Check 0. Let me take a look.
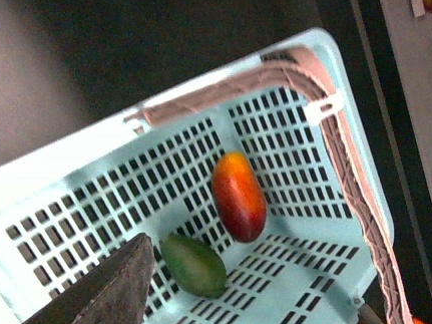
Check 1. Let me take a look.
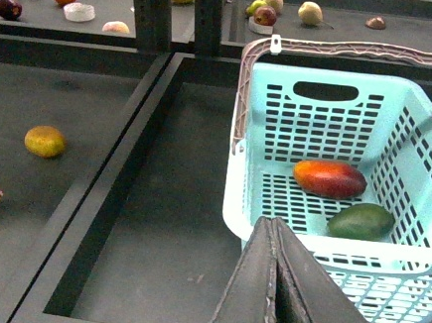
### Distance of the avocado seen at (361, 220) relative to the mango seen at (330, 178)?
9.7 cm.

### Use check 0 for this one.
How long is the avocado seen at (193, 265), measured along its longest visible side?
9.4 cm.

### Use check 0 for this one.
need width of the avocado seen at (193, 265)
5.4 cm.

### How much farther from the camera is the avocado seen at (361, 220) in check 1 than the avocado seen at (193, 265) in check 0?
11.1 cm.

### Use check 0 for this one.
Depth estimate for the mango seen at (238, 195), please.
50.2 cm.

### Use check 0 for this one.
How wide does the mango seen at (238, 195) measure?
6.0 cm.

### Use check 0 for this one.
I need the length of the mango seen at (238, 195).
11.4 cm.

